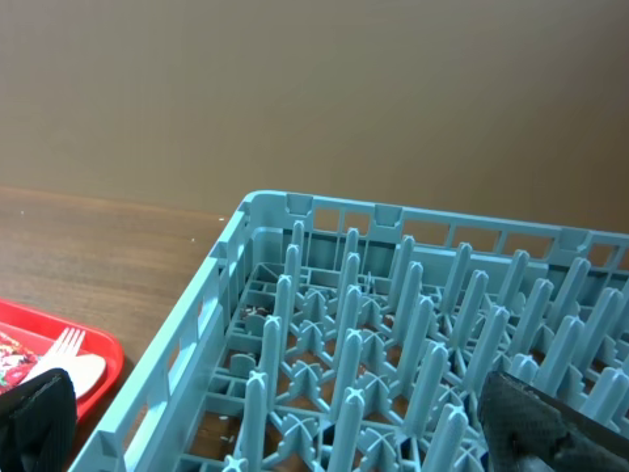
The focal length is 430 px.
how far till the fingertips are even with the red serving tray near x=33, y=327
0.235 m
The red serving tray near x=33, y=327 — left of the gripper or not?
Yes
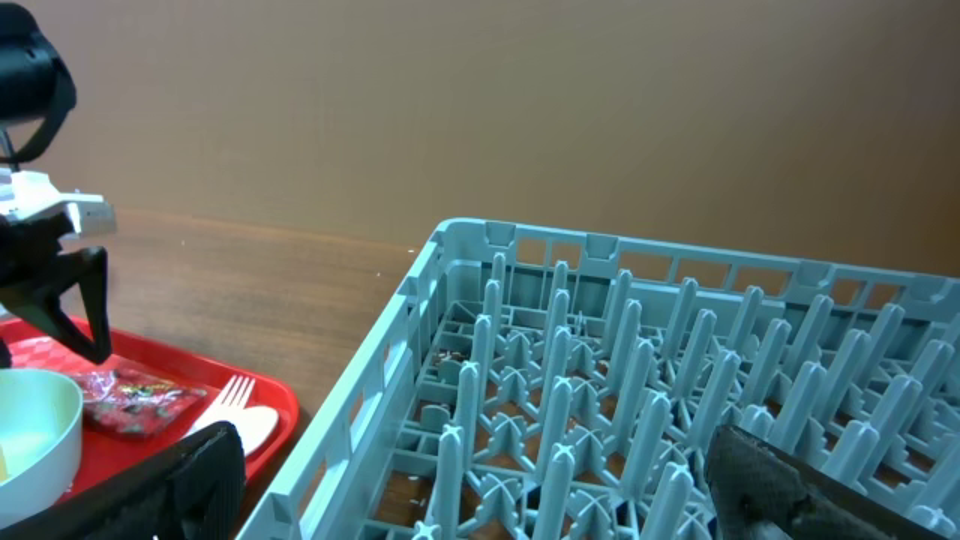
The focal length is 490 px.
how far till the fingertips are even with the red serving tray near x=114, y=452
0.160 m
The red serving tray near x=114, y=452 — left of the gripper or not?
Yes
